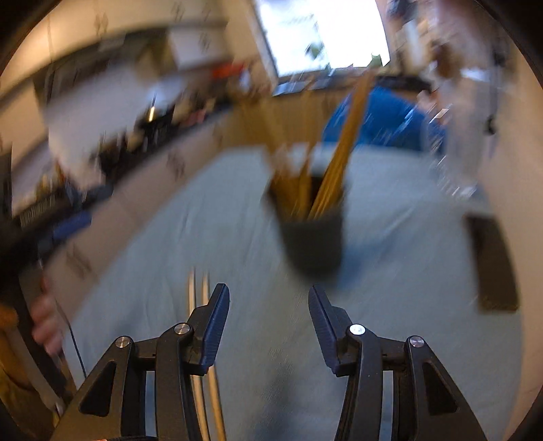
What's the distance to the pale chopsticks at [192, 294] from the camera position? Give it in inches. about 10.2 in
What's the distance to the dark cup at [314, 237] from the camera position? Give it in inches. about 7.4 in
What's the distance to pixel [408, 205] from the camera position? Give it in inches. about 10.6 in
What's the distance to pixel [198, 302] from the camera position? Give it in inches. about 9.7 in
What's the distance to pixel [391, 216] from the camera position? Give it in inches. about 10.4 in
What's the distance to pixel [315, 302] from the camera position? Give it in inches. about 4.0 in
